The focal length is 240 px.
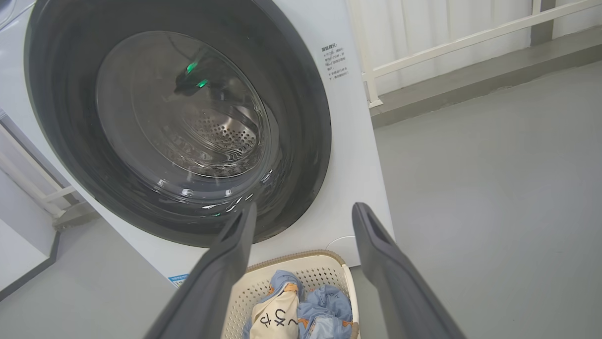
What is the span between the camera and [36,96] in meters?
0.351

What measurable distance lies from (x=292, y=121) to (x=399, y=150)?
0.758m

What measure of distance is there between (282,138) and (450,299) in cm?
46.2

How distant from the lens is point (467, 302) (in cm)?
45.9

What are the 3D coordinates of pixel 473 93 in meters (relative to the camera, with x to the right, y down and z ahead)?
(0.797, -0.351, 1.154)

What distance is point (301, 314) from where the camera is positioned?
455mm

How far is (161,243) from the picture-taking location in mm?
547

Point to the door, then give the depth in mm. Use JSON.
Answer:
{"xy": [302, 140], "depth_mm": 378}

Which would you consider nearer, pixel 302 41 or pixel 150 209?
pixel 302 41

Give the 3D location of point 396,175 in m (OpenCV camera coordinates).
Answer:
(0.340, 0.023, 0.877)

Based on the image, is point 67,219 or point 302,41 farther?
point 67,219

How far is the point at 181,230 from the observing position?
0.480m

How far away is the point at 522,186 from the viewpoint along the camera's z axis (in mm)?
647

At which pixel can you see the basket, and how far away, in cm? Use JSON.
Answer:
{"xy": [327, 263], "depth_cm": 51.6}

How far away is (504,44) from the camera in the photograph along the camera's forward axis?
1295 mm

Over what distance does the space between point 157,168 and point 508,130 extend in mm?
1097

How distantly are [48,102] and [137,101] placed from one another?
12.3 centimetres

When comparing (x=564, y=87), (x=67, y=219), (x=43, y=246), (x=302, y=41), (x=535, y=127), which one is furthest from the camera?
(x=67, y=219)

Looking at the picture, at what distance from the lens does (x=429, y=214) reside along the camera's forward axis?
2.222 feet
